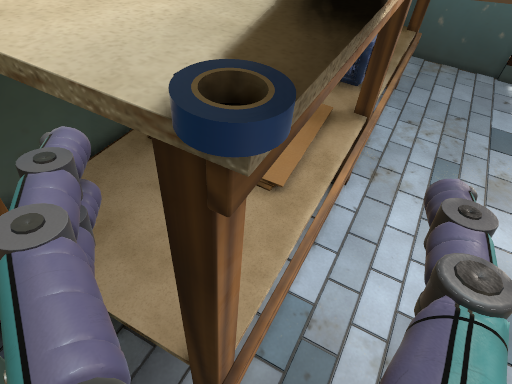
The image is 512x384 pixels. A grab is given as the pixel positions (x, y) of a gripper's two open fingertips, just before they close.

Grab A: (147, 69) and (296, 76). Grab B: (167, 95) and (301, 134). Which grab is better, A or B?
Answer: B

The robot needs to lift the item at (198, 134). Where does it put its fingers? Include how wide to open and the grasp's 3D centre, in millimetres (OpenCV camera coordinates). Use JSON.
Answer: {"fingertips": [[151, 108], [312, 115]], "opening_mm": 83, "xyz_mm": [-12, -41, 182]}

